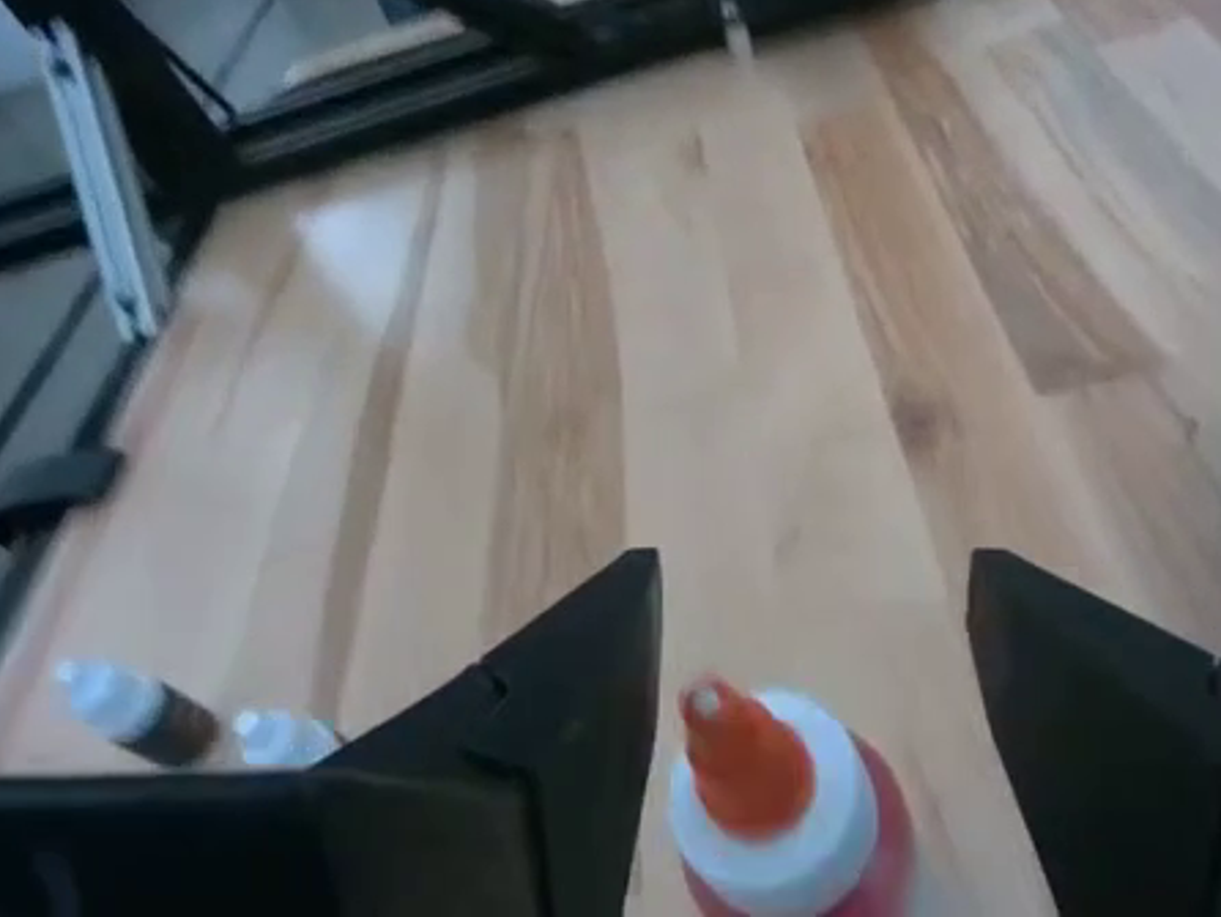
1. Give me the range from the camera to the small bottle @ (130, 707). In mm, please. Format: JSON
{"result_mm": 239}
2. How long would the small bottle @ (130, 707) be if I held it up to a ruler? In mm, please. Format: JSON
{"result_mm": 47}
